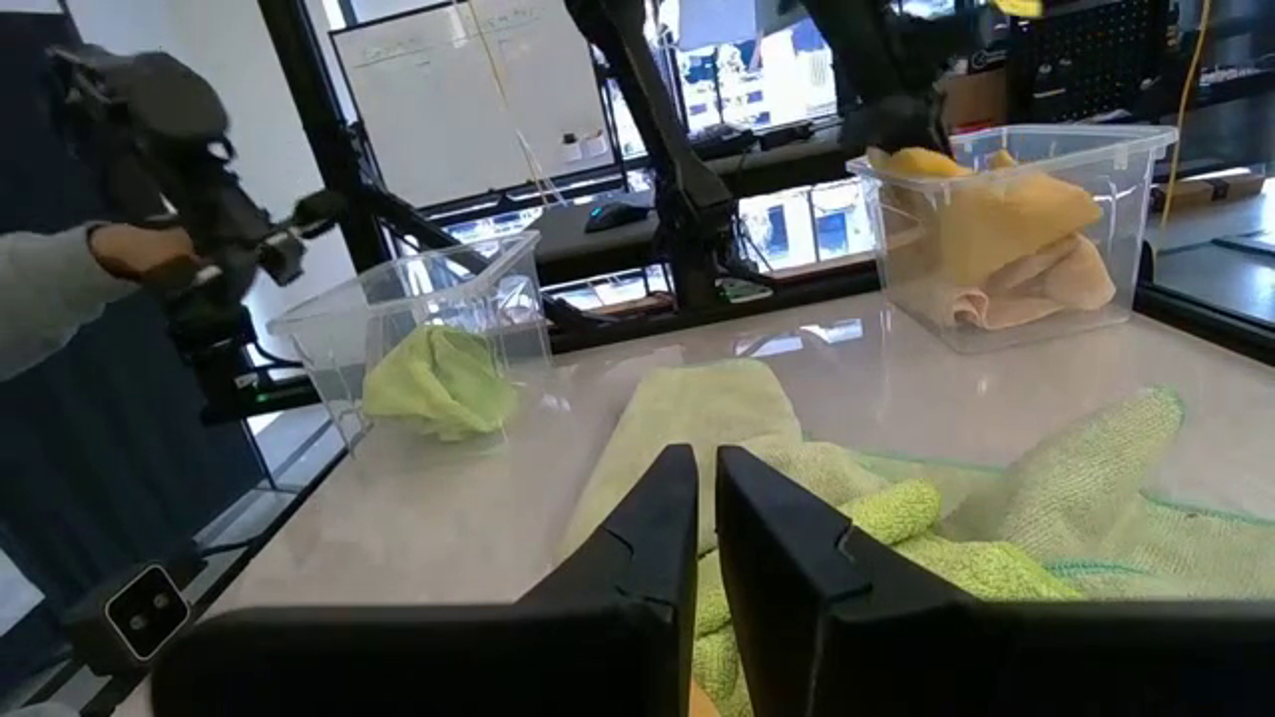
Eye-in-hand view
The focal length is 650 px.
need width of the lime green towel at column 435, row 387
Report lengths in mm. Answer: Maybe 114 mm.
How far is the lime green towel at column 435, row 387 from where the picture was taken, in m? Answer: Approximately 0.525 m.
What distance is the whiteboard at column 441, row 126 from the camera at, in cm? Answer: 325.5 cm, roughly.
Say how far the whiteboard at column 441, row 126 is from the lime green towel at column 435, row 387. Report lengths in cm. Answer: That's roughly 310.7 cm.
